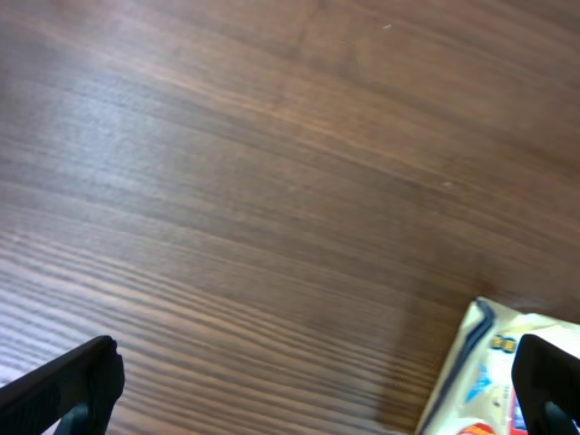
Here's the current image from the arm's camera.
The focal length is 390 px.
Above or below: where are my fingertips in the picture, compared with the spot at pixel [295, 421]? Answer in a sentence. The fingertips appear above the spot at pixel [295, 421] in the picture.
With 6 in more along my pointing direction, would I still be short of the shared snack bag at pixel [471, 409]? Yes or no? No
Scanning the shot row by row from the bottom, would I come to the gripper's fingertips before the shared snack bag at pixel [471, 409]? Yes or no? No.
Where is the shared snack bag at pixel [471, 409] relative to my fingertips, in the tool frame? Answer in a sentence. The gripper should go 107 mm to the right, 164 mm down and 113 mm forward.
